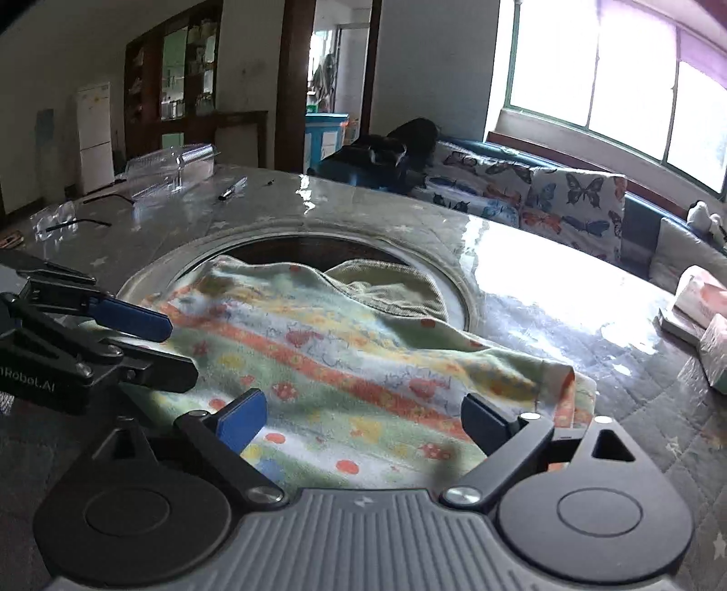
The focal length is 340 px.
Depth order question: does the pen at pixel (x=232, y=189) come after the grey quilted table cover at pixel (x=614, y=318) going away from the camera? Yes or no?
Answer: yes
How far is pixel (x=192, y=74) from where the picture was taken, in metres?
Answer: Maybe 2.544 metres.
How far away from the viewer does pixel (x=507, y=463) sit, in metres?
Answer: It's about 0.065 metres away.
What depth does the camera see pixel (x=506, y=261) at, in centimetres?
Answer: Estimated at 36.6 centimetres.
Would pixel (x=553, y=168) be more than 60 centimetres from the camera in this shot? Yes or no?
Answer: yes
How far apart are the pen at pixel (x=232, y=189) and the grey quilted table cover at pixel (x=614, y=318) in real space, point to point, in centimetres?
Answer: That's roughly 56.5 centimetres.
